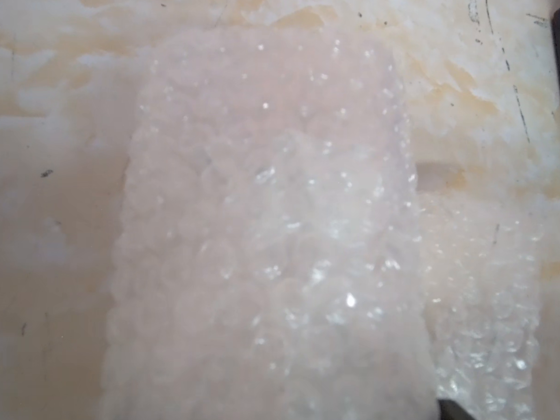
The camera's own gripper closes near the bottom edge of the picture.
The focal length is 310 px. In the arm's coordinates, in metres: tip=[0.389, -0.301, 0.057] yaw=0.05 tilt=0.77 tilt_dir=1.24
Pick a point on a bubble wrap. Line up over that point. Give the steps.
Bubble wrap: pixel (481, 270)
Where the gripper would land: (257, 392)
Offset right in the image ≈ 0.130 m
Offset up in the image ≈ 0.053 m
Image right, in the arm's axes = (cos(yaw), sin(yaw)) = (cos(0.05), sin(0.05)) = (0.999, 0.050)
Image up, in the arm's axes = (-sin(yaw), cos(yaw)) = (-0.050, 0.999)
Move = offset right · image right + offset up · image up = 0.130 · (0.999, 0.050) + 0.053 · (-0.050, 0.999) = (0.127, 0.059) m
Target = tip + move = (0.389, -0.301) + (0.127, 0.059) = (0.516, -0.242) m
Distance to move = √(0.127² + 0.059²) = 0.140 m
Lined up already (within 0.02 m)? 0.140 ≥ 0.02, so no
